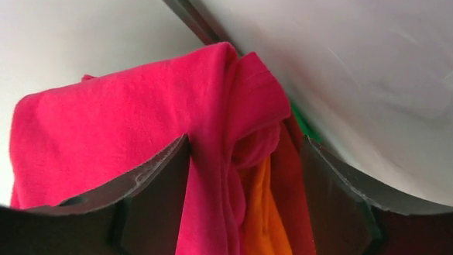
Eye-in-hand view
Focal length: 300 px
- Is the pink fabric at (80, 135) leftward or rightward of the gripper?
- Left
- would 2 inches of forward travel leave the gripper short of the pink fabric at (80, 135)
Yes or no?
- No
